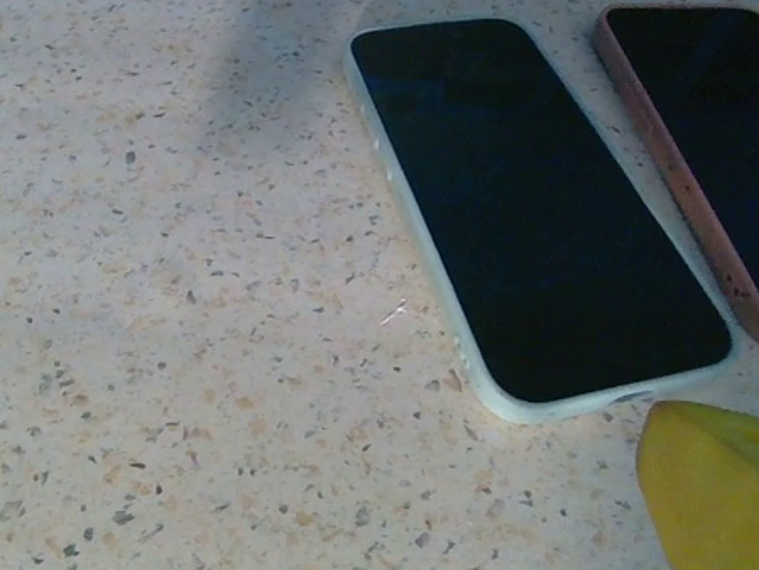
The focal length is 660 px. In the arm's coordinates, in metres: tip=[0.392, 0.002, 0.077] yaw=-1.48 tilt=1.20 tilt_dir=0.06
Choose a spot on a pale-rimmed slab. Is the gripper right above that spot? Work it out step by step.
Pale-rimmed slab: at (535, 215)
Spot straight below the gripper: (285, 556)
Error right in the image: about 0.071 m
Error up in the image: about 0.090 m
Image right, in the arm's axes = (cos(yaw), sin(yaw)) = (cos(-1.48), sin(-1.48)) = (0.091, -0.996)
Image up, in the arm's axes = (-sin(yaw), cos(yaw)) = (0.996, 0.091)
Move = error right * image right + error up * image up = 0.071 * (0.091, -0.996) + 0.090 * (0.996, 0.091) = (0.096, -0.063) m
Goal = tip + move = (0.392, 0.002) + (0.096, -0.063) = (0.488, -0.061) m
Distance to move = sqrt(0.096^2 + (-0.063)^2) = 0.115 m
Lined up (within 0.02 m)? 0.115 >= 0.02, so no
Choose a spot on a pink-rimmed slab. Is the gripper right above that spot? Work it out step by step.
Pink-rimmed slab: at (746, 153)
Spot straight below the gripper: (285, 556)
Error right in the image: about 0.149 m
Error up in the image: about 0.120 m
Image right, in the arm's axes = (cos(yaw), sin(yaw)) = (cos(-1.48), sin(-1.48)) = (0.091, -0.996)
Image up, in the arm's axes = (-sin(yaw), cos(yaw)) = (0.996, 0.091)
Move = error right * image right + error up * image up = 0.149 * (0.091, -0.996) + 0.120 * (0.996, 0.091) = (0.133, -0.137) m
Goal = tip + move = (0.392, 0.002) + (0.133, -0.137) = (0.525, -0.135) m
Distance to move = sqrt(0.133^2 + (-0.137)^2) = 0.191 m
Lined up (within 0.02 m)? 0.191 >= 0.02, so no
